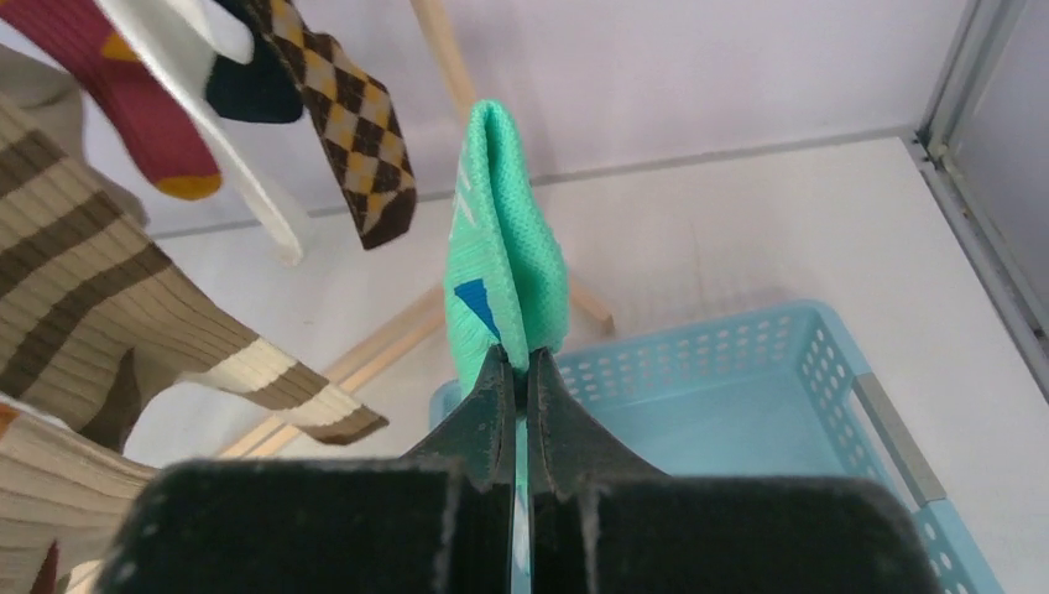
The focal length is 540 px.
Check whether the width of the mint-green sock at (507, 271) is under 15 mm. No.
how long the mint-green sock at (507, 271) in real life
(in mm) 63 mm.
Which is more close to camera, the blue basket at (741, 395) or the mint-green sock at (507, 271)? The mint-green sock.
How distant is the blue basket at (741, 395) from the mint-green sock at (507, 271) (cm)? 35.6 cm.
